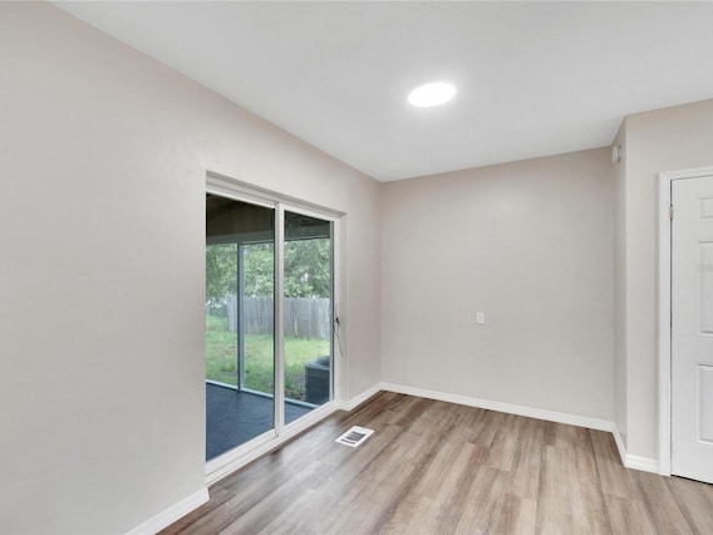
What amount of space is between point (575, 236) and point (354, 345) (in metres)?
2.45

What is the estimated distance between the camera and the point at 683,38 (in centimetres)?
187

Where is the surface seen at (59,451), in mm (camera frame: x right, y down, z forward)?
(-1329, 823, 1511)

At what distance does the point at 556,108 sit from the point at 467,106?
65cm

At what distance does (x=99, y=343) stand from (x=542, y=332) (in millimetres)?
3679

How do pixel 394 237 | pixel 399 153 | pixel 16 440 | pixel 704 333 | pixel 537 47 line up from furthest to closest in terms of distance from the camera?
pixel 394 237
pixel 399 153
pixel 704 333
pixel 537 47
pixel 16 440

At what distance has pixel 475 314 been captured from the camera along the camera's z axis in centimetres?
393

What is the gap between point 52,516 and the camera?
1482 mm

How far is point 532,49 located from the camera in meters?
1.92

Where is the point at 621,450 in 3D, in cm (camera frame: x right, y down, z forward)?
(207, 143, 287)

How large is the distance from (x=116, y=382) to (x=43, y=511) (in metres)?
0.56

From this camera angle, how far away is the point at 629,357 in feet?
8.97

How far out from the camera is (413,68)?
2.05 m

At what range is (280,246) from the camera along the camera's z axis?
9.94 ft

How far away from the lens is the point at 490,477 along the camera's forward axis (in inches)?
99.5

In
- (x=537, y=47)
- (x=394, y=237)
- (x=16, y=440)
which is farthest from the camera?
(x=394, y=237)

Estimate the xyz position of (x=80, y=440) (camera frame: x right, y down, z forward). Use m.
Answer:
(-1.29, 0.81, 1.58)

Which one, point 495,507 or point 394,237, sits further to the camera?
point 394,237

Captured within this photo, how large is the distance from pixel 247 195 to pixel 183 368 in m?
1.34

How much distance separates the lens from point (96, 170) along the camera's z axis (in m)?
1.65

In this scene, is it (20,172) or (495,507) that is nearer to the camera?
(20,172)

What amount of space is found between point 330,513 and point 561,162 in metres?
3.59

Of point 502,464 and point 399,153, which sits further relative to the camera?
point 399,153
